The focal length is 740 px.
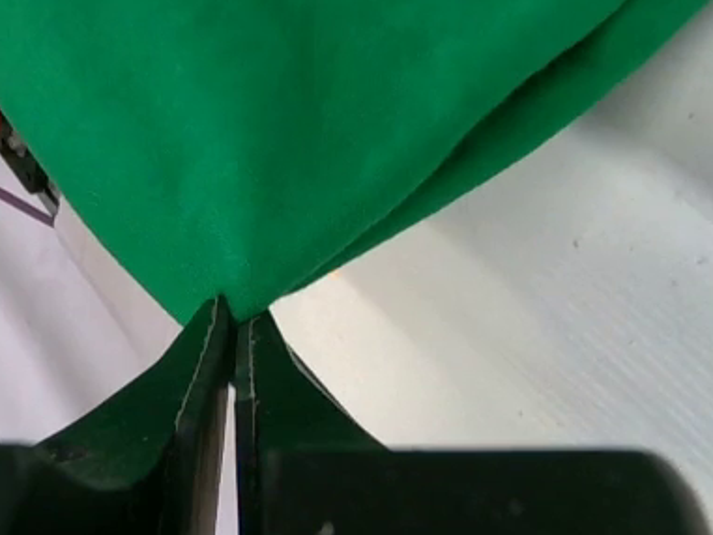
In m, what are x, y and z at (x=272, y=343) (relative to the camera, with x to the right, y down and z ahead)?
(-0.014, 0.012, 0.116)

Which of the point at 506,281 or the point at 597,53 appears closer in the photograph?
the point at 597,53

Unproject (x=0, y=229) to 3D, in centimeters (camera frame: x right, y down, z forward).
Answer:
(-29.9, -3.2, 58.5)

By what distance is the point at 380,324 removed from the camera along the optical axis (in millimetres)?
298

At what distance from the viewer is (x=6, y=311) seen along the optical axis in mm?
641

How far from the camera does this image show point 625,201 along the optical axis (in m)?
0.22

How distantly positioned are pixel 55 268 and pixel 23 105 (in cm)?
37.5

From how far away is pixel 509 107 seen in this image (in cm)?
20.4

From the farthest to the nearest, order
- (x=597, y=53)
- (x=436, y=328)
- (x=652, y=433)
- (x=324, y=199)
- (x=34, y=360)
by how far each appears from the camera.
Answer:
(x=34, y=360), (x=436, y=328), (x=652, y=433), (x=597, y=53), (x=324, y=199)

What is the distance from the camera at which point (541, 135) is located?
20.5 cm

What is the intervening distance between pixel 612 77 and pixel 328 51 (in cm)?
7.8

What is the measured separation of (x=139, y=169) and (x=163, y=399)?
0.09 meters

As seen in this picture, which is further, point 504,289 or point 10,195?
point 10,195

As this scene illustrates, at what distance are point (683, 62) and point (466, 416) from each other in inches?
5.66

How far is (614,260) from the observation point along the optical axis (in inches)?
8.84

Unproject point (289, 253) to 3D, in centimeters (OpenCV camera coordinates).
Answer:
(-1.4, -0.3, 14.5)

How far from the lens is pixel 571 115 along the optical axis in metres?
0.20

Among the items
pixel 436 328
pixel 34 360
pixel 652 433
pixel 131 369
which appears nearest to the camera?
pixel 652 433

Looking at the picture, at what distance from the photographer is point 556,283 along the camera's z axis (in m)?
0.24

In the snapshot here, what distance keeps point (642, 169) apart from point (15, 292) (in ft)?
1.80

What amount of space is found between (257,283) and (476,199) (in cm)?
12.7

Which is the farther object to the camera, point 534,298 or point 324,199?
point 534,298

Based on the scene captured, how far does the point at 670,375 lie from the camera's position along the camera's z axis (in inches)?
8.80
